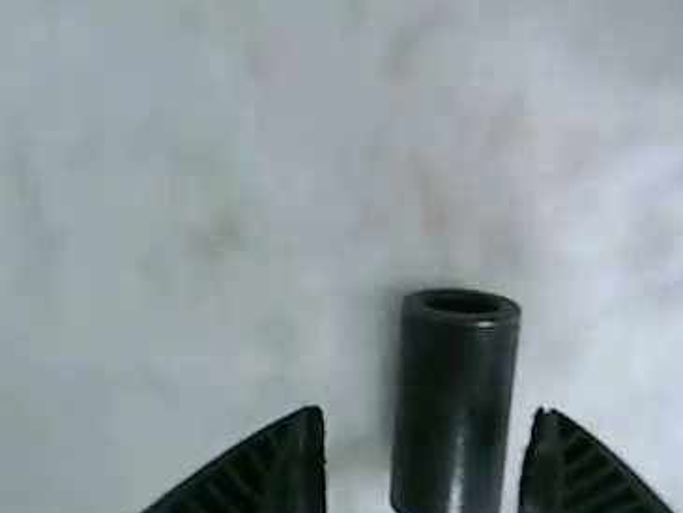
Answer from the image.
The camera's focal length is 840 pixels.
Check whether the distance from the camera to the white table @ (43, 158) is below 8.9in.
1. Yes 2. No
1. Yes
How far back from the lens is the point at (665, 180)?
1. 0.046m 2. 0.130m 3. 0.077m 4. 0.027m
2. 0.130m
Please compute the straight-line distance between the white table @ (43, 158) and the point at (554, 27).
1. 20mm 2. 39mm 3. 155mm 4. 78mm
4. 78mm
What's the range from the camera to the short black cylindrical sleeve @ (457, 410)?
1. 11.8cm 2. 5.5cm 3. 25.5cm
1. 11.8cm
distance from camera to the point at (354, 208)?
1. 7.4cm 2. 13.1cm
2. 13.1cm
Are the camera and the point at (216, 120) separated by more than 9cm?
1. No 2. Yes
2. Yes
